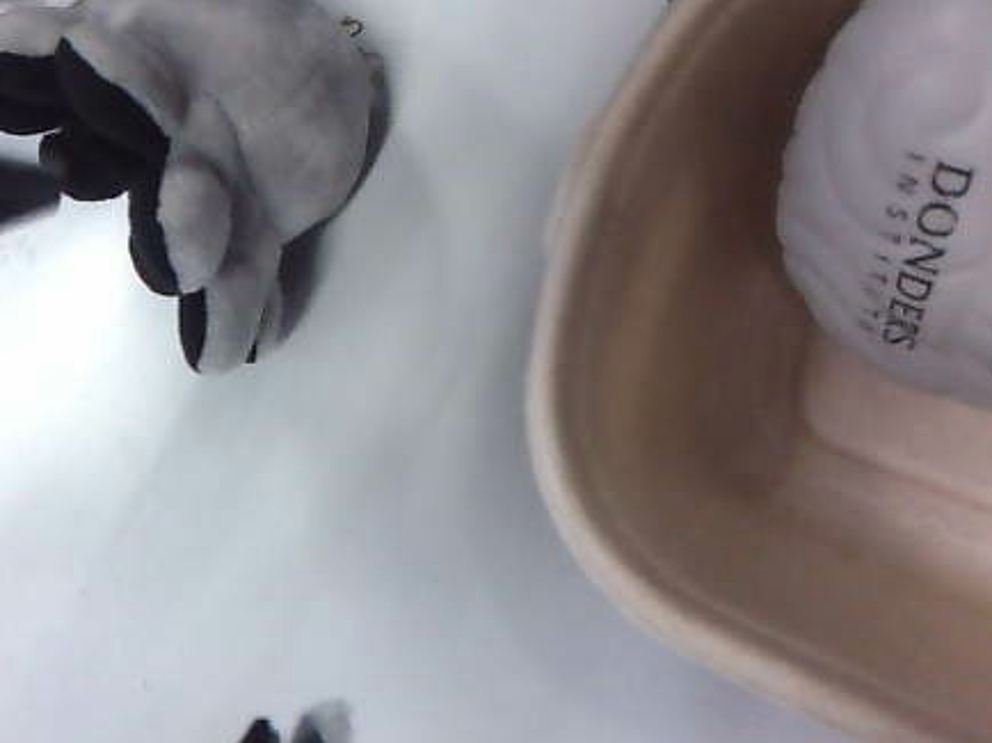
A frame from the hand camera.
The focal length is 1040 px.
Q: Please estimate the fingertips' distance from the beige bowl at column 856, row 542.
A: 119 millimeters
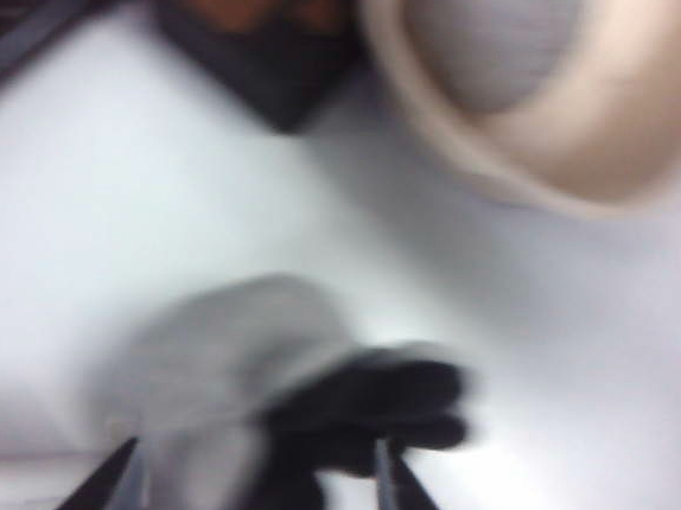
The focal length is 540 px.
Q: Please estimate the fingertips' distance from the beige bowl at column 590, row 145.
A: 169 millimeters
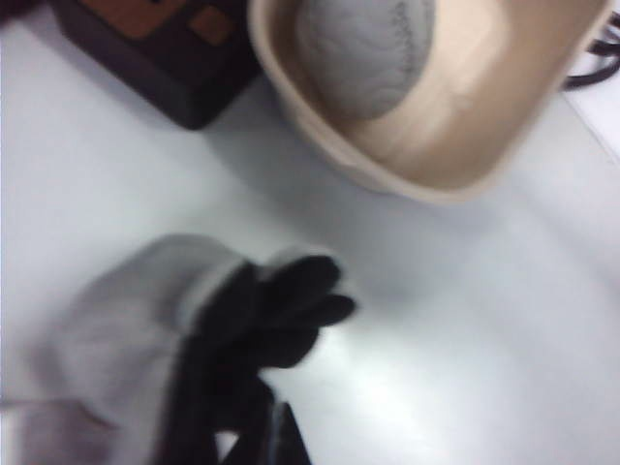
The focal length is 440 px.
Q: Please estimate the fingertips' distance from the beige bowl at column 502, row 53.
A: 228 millimeters
